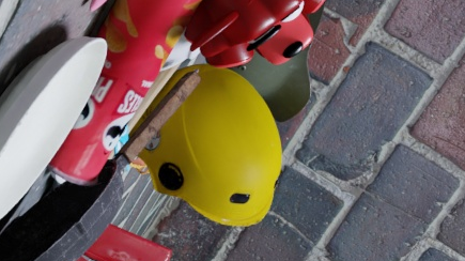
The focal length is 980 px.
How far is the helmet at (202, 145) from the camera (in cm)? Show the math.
Edge pixels: (210, 65), (211, 221)
Real size ≈ 21.5 cm
Size in pixels = √((211 − 210)² + (221 − 65)²) = 156 px
Depth = focal length × real size / size in pixels = 980 × 21.5 / 156 = 135.1 cm
